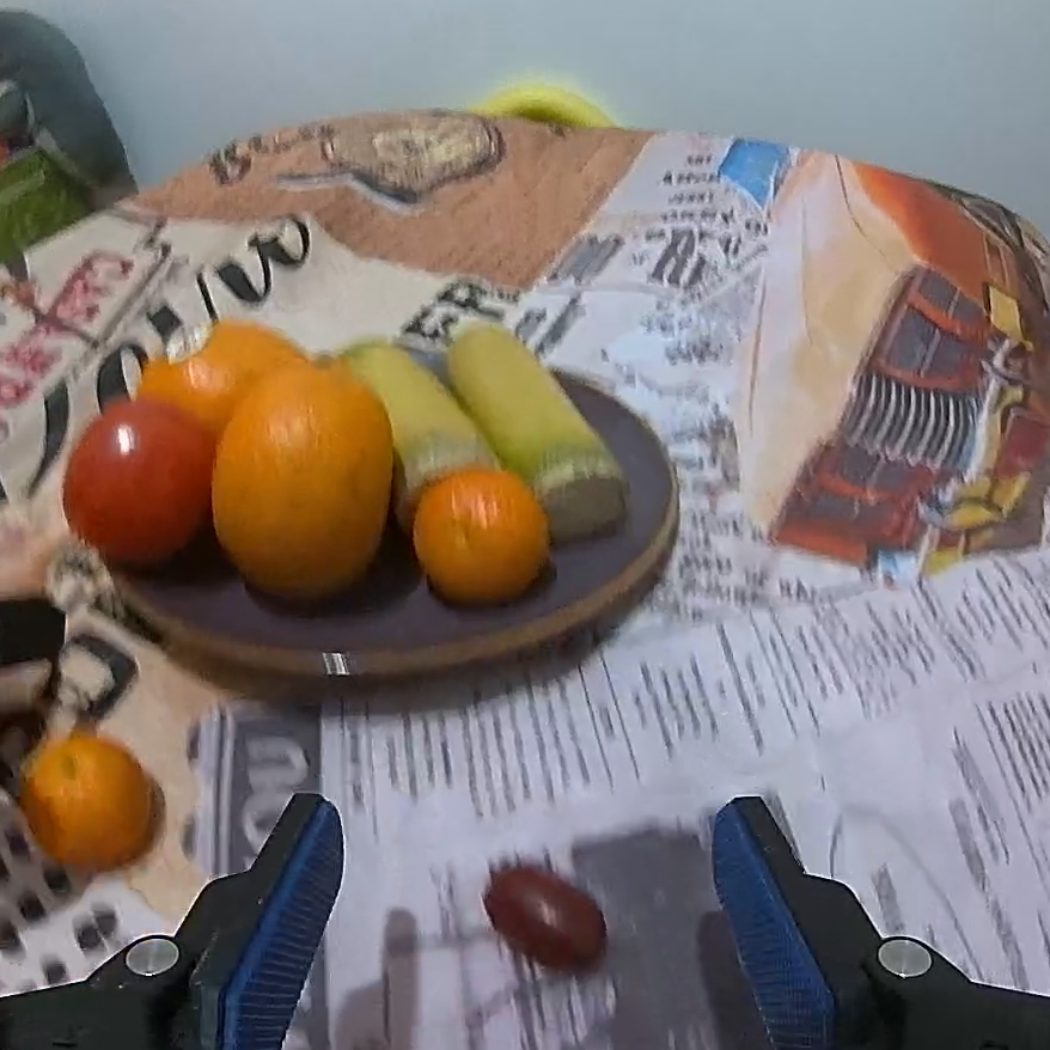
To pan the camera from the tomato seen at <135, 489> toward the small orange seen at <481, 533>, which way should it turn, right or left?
right
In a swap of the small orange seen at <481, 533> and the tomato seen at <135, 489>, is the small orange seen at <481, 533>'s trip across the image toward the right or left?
left
